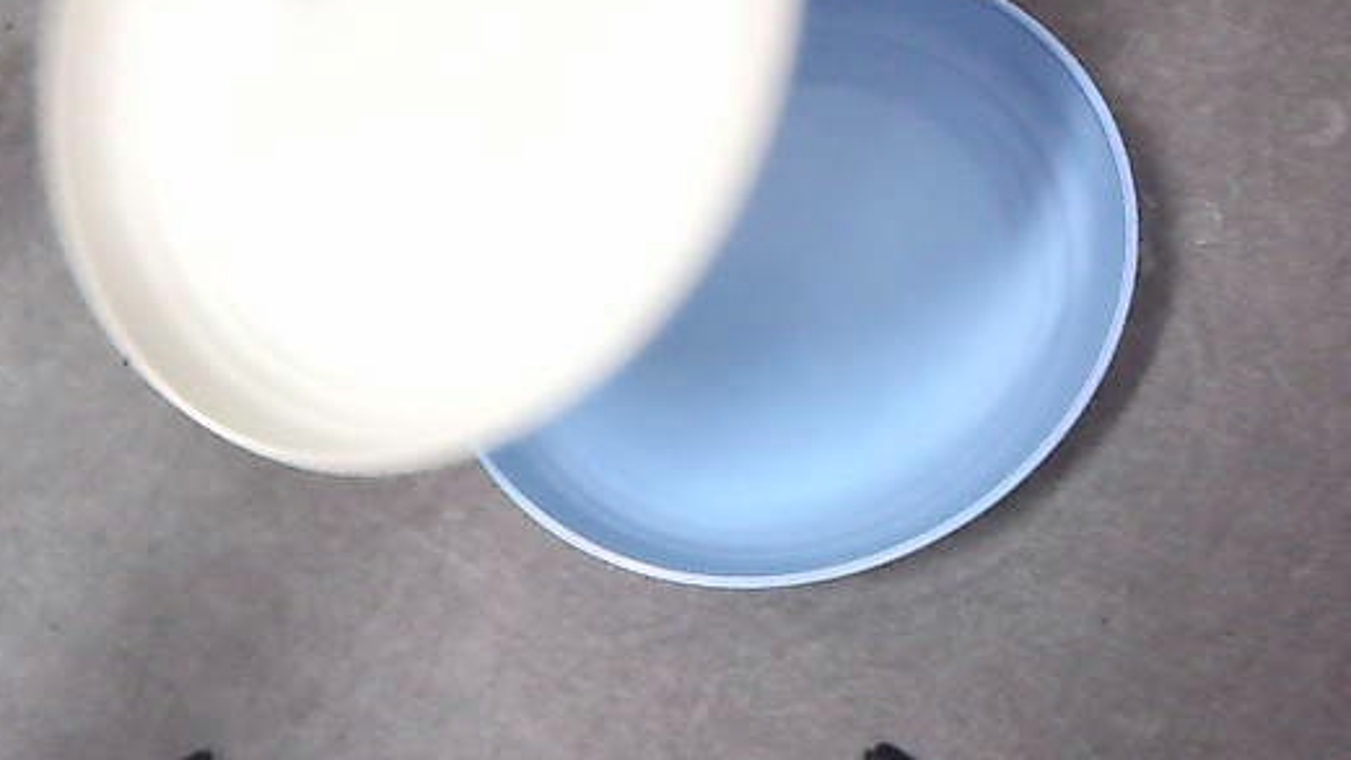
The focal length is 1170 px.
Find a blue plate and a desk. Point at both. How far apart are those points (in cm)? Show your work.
Blue plate: at (882, 304), depth ≈ 34.3 cm
Desk: at (551, 745), depth ≈ 33.9 cm
Difference in the image plane ≈ 16.1 cm
Depth difference = 34.3 - 33.9 = 0.4 cm
Distance = √(difference in the image plane² + depth difference²) = √(16.1² + 0.4²) = 16.1 cm
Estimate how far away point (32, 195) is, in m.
0.460
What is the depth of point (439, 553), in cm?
36.7
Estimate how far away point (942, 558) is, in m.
0.322
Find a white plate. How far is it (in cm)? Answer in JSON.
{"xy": [416, 149], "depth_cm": 28.5}
